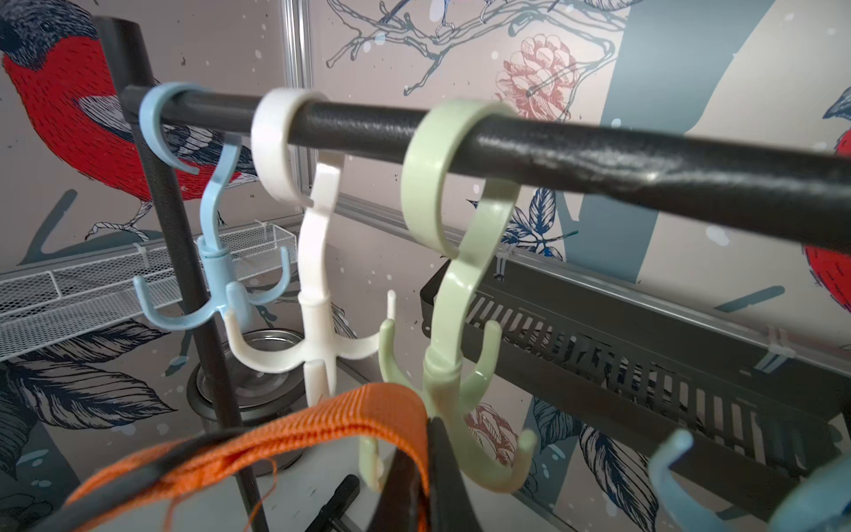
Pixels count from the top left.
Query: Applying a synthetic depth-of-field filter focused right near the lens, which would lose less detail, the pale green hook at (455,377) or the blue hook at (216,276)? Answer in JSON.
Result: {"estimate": "the pale green hook"}
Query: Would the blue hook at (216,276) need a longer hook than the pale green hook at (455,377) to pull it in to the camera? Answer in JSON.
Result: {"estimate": "yes"}
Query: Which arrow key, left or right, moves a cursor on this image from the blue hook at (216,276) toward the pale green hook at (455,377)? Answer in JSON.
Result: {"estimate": "right"}
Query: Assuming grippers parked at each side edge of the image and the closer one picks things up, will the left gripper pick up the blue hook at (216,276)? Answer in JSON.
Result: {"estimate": "yes"}
